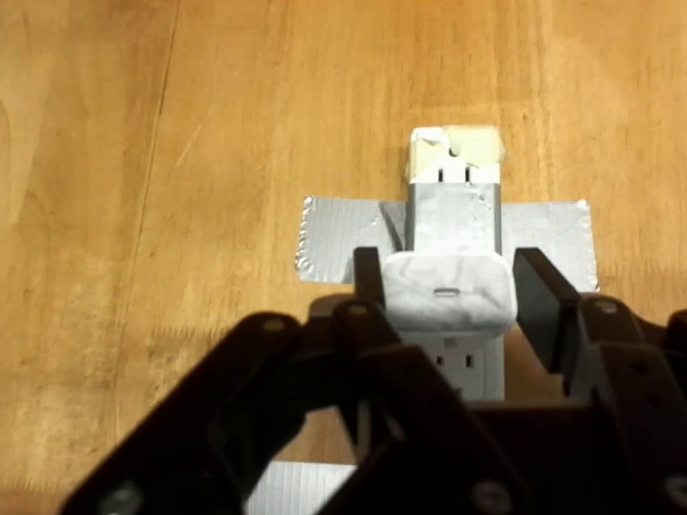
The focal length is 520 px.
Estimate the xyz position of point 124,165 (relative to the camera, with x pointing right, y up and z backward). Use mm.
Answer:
(-132, 55, -323)

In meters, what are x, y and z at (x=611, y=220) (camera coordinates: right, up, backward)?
(0.138, 0.019, -0.265)

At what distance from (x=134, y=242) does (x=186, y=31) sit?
0.141m

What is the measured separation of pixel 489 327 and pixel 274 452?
0.073m

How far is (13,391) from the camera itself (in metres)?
0.300

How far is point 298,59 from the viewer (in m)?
0.322

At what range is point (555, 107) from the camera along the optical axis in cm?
28.6

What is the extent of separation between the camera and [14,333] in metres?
0.308

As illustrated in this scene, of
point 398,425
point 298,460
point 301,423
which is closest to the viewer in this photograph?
point 398,425

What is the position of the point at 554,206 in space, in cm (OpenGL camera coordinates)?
(11.1, 2.7, -27.2)

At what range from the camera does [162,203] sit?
1.023 feet

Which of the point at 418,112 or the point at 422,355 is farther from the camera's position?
the point at 418,112

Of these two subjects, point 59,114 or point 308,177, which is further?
point 59,114

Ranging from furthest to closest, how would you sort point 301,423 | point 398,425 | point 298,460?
point 298,460, point 301,423, point 398,425

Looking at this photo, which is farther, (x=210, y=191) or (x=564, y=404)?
(x=210, y=191)

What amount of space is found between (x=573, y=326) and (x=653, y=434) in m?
0.052

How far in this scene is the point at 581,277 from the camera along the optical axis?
260 mm

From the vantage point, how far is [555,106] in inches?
11.27

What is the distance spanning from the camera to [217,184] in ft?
1.014

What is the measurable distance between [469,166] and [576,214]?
0.213 feet

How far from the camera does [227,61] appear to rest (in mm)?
329

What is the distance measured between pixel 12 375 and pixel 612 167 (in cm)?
34.7

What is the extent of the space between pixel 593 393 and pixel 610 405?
0.011 metres
